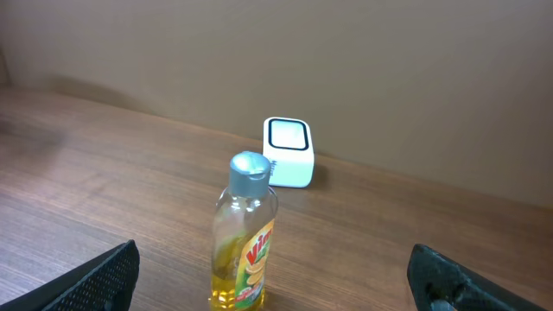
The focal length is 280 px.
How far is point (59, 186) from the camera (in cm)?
41.5
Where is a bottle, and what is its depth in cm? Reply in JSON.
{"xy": [248, 202], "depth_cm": 21.0}
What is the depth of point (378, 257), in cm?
36.5
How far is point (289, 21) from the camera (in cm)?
54.2
